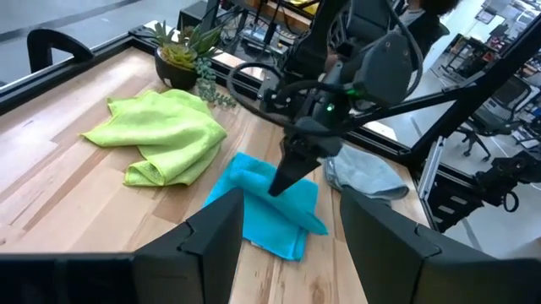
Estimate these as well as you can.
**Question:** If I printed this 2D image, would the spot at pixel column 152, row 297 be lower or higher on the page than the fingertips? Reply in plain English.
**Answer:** In the 2D image, the spot at pixel column 152, row 297 appears lower than the fingertips.

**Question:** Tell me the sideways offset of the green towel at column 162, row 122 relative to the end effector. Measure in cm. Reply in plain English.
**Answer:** Measured left/right from the fingertips, the green towel at column 162, row 122 sits 18.5 cm to the left.

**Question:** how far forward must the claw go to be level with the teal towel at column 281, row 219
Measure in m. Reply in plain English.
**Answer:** For the fingertips to be even with the teal towel at column 281, row 219, the arm must advance 0.262 m.

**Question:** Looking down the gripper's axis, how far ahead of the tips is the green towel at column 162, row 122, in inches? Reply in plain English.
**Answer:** Counting only the direction the gripper points, the green towel at column 162, row 122 is ahead of the jaw tips by 12.9 in.

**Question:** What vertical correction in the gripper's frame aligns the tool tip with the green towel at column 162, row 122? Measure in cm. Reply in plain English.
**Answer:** In the end effector's frame, the vertical correction needed to align with the green towel at column 162, row 122 is 4.6 cm down.

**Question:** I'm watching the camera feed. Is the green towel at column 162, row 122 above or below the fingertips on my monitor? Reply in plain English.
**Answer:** In the camera image, the green towel at column 162, row 122 is above the fingertips.

